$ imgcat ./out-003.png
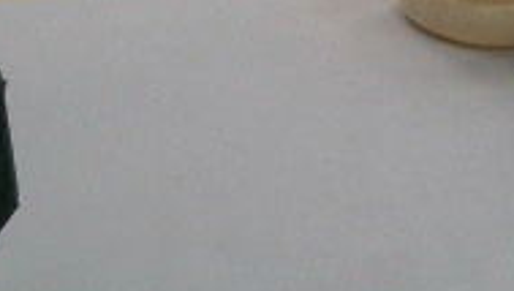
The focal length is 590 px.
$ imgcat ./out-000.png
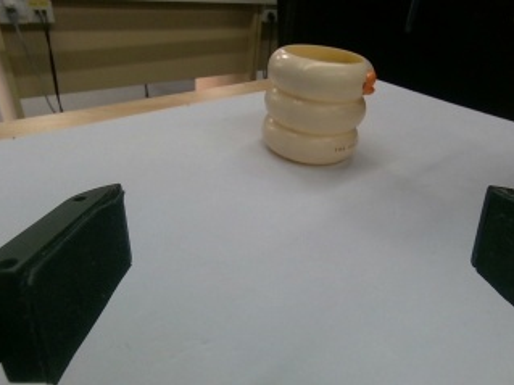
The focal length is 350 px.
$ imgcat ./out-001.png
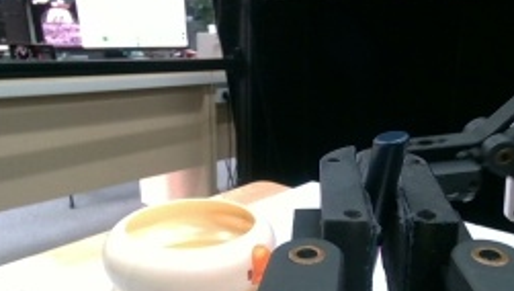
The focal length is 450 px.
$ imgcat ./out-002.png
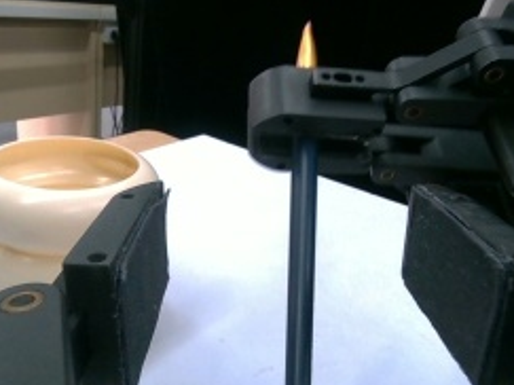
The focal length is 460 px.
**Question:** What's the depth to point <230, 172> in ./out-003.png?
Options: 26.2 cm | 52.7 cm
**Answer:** 26.2 cm

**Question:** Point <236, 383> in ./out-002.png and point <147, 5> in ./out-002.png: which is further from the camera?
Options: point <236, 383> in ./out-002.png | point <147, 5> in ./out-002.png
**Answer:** point <147, 5> in ./out-002.png

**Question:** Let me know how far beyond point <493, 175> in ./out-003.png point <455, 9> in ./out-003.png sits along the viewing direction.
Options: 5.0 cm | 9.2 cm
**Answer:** 9.2 cm

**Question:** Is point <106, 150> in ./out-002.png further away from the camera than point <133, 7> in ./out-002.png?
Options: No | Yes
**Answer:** No

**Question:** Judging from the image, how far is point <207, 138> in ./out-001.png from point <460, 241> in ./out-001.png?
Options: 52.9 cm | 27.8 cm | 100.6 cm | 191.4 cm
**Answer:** 191.4 cm

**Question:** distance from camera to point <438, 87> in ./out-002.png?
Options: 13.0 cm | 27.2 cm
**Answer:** 13.0 cm

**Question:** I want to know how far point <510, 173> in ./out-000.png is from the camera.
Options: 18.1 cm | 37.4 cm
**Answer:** 37.4 cm

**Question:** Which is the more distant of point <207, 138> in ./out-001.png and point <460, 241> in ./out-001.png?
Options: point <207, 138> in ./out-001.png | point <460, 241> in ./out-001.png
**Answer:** point <207, 138> in ./out-001.png

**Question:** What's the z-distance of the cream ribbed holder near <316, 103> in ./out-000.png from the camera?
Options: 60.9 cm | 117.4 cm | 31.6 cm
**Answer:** 31.6 cm

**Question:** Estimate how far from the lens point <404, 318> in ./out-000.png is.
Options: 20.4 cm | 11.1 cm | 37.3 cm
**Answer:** 20.4 cm

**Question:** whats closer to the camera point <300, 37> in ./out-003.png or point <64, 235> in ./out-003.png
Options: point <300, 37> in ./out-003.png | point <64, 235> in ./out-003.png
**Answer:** point <64, 235> in ./out-003.png

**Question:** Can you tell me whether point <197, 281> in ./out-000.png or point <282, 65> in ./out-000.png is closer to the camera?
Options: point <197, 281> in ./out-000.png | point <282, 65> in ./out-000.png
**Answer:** point <197, 281> in ./out-000.png

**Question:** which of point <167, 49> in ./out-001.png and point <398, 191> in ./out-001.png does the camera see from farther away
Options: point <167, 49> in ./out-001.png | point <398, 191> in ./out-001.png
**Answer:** point <167, 49> in ./out-001.png

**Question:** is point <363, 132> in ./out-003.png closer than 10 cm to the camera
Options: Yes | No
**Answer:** No

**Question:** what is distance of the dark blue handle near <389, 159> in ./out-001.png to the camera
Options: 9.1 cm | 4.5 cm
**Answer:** 9.1 cm

